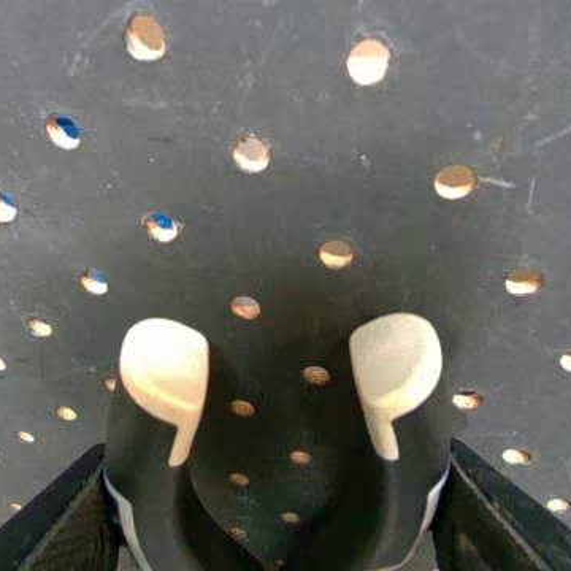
[request] which direction should the robot hand go, and how much, to face the pliers located at (392, 395) straight on
I need it in cm. No need to be exact. Just the number. Use signs: + is right and down.
[reply] (2, -3)
[request] Estimate the distance between the camera and the pliers located at (392, 395). I need it in cm. No need to be exact. Just the number.
[reply] 7
